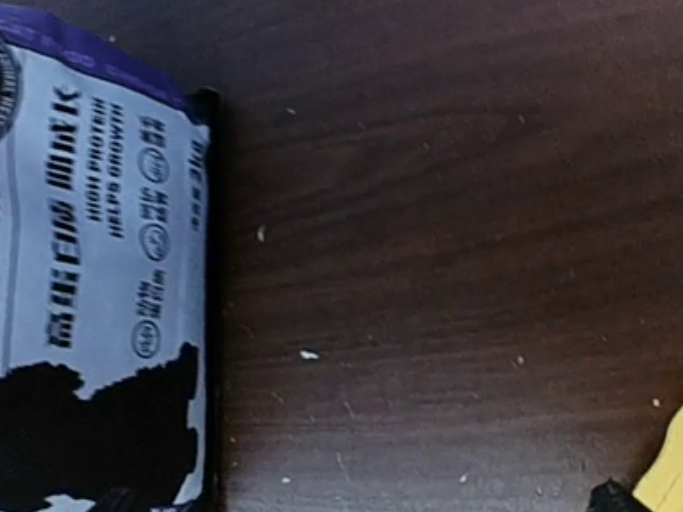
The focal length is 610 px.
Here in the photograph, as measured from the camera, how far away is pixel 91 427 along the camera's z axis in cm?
22.3

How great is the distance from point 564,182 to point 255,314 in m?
0.164

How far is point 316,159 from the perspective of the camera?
1.009 ft

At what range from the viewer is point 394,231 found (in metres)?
0.284

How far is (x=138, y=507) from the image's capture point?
9.4 cm

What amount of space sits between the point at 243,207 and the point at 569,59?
0.603 feet

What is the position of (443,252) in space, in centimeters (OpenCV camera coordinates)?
(4.6, -0.1, 27.3)

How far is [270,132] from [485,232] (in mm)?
131

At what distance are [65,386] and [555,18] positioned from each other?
0.894 ft

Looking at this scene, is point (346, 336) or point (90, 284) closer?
point (90, 284)

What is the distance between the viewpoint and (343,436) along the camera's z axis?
0.278 meters

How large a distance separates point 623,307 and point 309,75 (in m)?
0.200

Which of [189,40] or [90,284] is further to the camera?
[189,40]

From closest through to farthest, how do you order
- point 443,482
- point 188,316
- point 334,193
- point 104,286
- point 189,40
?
1. point 104,286
2. point 443,482
3. point 188,316
4. point 334,193
5. point 189,40

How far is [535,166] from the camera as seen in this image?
0.261 m

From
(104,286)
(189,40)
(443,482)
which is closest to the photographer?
(104,286)

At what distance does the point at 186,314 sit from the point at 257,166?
0.093 metres

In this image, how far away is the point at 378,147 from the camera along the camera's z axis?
0.966 ft

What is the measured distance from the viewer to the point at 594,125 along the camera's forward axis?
0.252 m

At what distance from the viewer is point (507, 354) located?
0.832 ft

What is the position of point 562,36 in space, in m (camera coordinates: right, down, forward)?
(0.106, -0.104, 0.264)

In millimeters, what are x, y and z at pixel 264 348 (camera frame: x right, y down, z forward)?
(-39, 47, 302)

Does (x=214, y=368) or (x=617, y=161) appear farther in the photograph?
(x=214, y=368)
